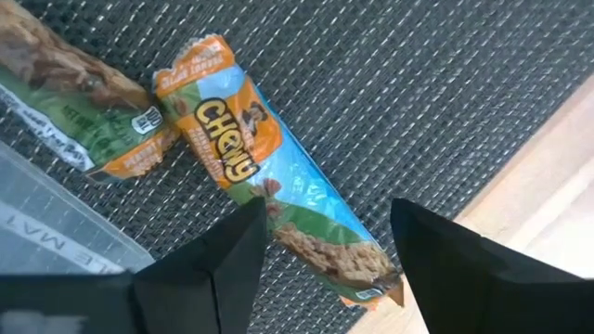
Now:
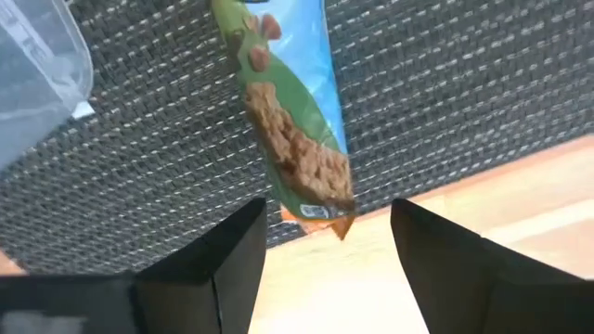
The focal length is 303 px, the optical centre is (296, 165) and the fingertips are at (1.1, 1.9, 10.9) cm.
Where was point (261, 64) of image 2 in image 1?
[276, 214]
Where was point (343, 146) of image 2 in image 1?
[363, 232]
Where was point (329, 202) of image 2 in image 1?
[377, 283]
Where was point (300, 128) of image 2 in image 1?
[326, 241]
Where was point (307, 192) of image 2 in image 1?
[356, 283]
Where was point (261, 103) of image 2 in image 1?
[289, 238]
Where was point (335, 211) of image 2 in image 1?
[384, 286]
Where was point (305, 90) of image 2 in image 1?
[314, 212]
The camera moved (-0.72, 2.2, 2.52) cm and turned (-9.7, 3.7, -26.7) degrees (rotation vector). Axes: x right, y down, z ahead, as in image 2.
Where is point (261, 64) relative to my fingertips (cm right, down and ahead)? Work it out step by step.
Same point in image 1: (276, 214)
Lens distortion: small
Without the rotation = (276, 214) rotated by (9.7, -3.7, 26.7) degrees = (249, 146)
Parallax in y = 146 - 64 = 82 px
Pixels from centre = 146 - 165 = -19 px
Depth = (focal length * move down - pixels from centre * move ahead) / parallax = (303 * 2.2 - (-19) * 2.52) / 82 = (666.6 - (-47.88)) / 82 = 714.48 / 82 = 8.7 cm
Right of the camera = (x - centre x) * depth / focal length = (261 - 296) * 8.7 / 303 = -1.0 cm
Down from the camera = (y - centre y) * depth / focal length = (64 - 165) * 8.7 / 303 = -2.9 cm
From the fingertips = (right, down, depth) - fingertips = (-1.0, -2.9, 8.7) - (1.1, 1.9, 10.9) = (-2.1, -4.8, -2.2) cm
Between the fingers? no
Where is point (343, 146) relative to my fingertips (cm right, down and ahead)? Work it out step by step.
Same point in image 1: (363, 232)
Lens distortion: small
Without the rotation = (363, 232) rotated by (9.7, -3.7, 26.7) degrees = (318, 199)
Parallax in y = 199 - 146 = 53 px
Pixels from centre = 199 - 165 = 34 px
Depth = (focal length * move down - pixels from centre * move ahead) / parallax = (303 * 2.2 - 34 * 2.52) / 53 = (666.6 - 85.68) / 53 = 580.92 / 53 = 11.0 cm
Right of the camera = (x - centre x) * depth / focal length = (343 - 296) * 11.0 / 303 = 1.7 cm
Down from the camera = (y - centre y) * depth / focal length = (146 - 165) * 11.0 / 303 = -0.7 cm
From the fingertips = (right, down, depth) - fingertips = (1.7, -0.7, 11.0) - (1.1, 1.9, 10.9) = (0.6, -2.6, 0.1) cm
Between the fingers? no
